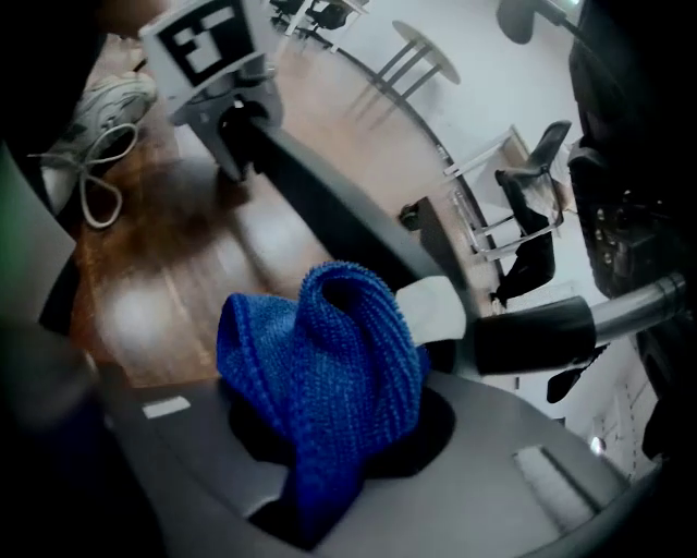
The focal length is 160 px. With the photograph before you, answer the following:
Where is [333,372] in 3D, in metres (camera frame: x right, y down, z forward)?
(-0.005, 0.039, 0.059)

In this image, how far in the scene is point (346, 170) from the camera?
34.6 cm

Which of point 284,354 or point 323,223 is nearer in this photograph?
point 284,354

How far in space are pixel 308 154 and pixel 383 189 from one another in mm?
359

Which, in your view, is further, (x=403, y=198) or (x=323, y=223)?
(x=403, y=198)

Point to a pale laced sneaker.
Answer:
[104,109]

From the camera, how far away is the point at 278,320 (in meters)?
0.075

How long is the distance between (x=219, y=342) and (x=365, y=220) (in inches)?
4.30

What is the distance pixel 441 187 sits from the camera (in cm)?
93.2

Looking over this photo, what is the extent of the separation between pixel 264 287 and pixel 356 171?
0.349 m

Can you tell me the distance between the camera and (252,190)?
20.5cm

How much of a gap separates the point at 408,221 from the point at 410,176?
363mm

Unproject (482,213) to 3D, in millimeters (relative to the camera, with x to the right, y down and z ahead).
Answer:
(1903, -845, 1829)

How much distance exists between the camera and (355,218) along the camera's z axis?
0.102 metres

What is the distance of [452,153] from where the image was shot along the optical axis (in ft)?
5.468

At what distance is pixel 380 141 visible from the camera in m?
0.560

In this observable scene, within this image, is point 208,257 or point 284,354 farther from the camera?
point 208,257

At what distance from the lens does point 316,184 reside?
0.108m
